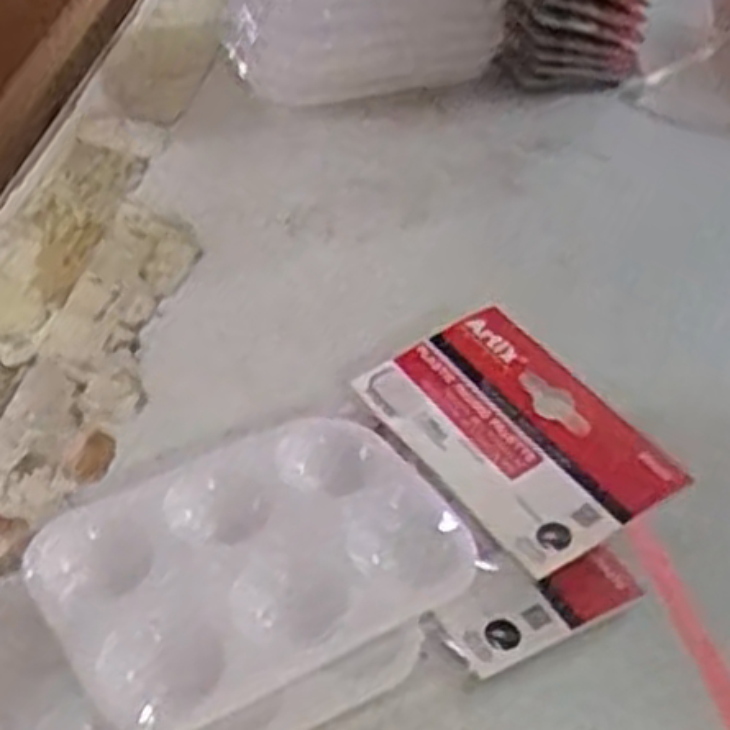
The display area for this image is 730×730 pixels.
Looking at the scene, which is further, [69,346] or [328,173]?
[328,173]

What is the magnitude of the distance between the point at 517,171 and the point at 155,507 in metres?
0.28

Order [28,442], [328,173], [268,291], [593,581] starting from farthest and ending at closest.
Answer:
1. [328,173]
2. [268,291]
3. [28,442]
4. [593,581]

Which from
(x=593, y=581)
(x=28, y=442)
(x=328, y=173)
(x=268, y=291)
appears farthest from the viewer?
(x=328, y=173)

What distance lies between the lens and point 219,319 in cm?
46.8

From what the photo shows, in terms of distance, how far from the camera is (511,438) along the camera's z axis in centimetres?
39.6

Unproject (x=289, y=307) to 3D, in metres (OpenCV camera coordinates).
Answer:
(-0.031, -0.023, 0.481)

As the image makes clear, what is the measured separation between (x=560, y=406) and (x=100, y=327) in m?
0.18

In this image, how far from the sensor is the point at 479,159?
56.4 cm

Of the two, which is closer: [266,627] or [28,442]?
[266,627]

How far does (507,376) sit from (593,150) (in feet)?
0.68

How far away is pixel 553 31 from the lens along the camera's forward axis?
1.868 feet

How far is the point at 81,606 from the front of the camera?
1.095 ft

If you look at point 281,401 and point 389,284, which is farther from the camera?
point 389,284

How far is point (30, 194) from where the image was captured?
1.677 feet

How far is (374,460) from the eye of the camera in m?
0.39

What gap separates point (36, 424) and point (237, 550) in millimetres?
105

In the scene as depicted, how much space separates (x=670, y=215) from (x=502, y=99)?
0.338ft

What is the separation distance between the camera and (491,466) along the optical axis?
0.39 m

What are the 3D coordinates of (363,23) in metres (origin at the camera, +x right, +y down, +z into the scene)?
(-0.001, -0.154, 0.533)

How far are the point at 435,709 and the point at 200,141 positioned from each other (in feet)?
0.97

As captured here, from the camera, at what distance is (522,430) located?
1.303 ft

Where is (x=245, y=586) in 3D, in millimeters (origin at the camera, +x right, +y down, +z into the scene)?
(-35, 64, 346)
